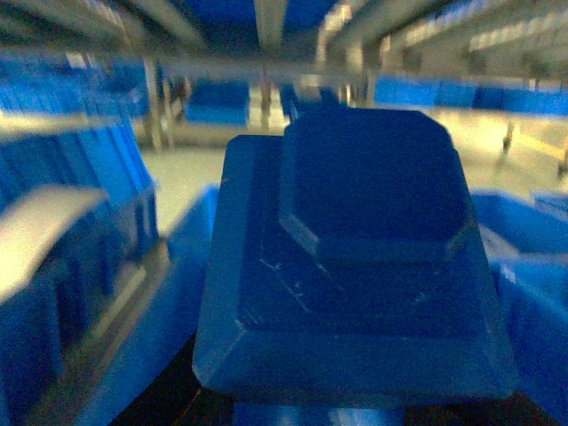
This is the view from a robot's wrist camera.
Seen from the camera, the point at 201,357 lies at a depth of 6.1 cm.
The distance between the lens and the point at 521,311 is 47.3 cm.
Comparing how far the point at 106,49 and the point at 201,406 are from the camera, the farther is the point at 106,49.
As for the point at 377,401 and the point at 38,357, the farther away is the point at 38,357.
Measured from the camera, the point at 61,411 is 42.0 cm away.
Measured point to point, the point at 61,411 and the point at 521,311 are 58.6 cm apart.
